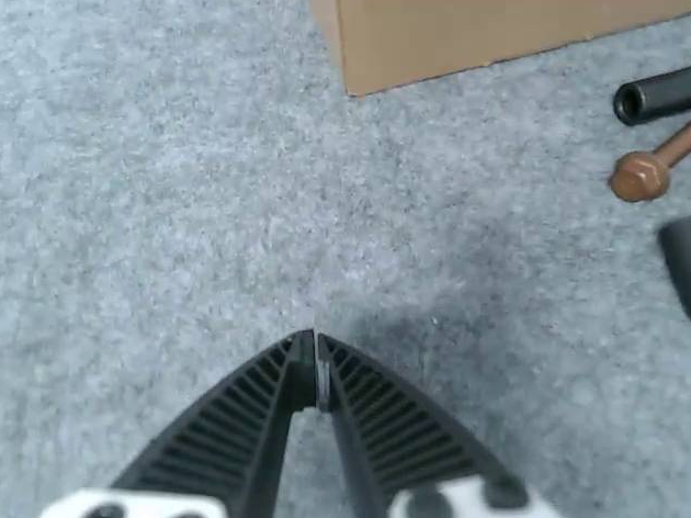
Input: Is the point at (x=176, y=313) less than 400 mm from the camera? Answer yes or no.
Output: yes
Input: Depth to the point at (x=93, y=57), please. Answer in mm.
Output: 250 mm
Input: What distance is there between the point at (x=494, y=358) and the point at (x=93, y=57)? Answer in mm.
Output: 238 mm
